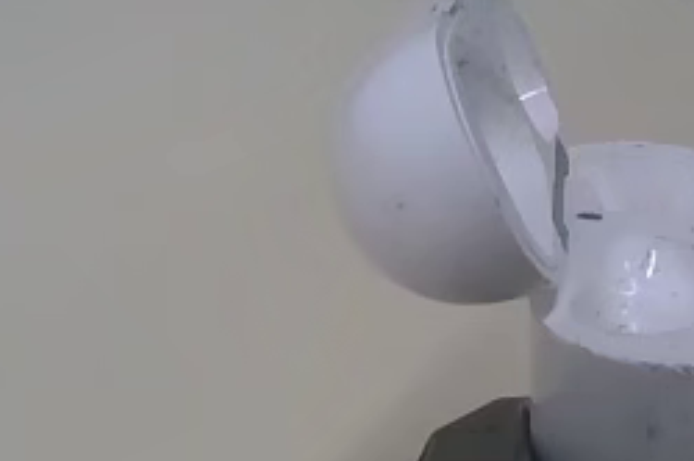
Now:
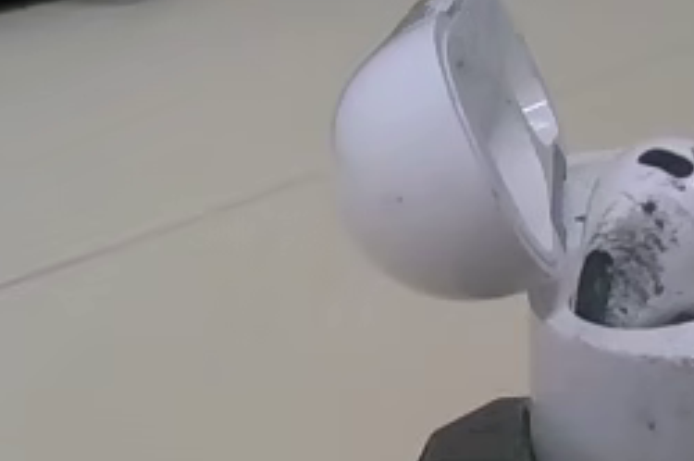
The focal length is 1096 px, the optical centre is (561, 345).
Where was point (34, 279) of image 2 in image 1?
out of view
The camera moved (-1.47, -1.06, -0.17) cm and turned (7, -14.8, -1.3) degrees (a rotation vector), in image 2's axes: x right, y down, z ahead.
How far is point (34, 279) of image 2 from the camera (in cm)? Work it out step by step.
In image 1: out of view, so can't triangulate
Depth by eye ≈ 28.0 cm
